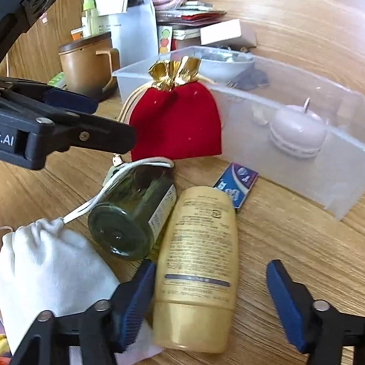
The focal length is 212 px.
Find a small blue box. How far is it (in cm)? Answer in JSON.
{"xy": [236, 183], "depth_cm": 17.4}
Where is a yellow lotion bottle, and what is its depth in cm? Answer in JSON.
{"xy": [200, 258], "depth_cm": 11.3}
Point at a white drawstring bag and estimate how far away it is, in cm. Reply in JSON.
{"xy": [47, 275], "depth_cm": 7.6}
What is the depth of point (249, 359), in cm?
10.3
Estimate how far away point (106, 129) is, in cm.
10.0
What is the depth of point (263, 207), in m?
0.17
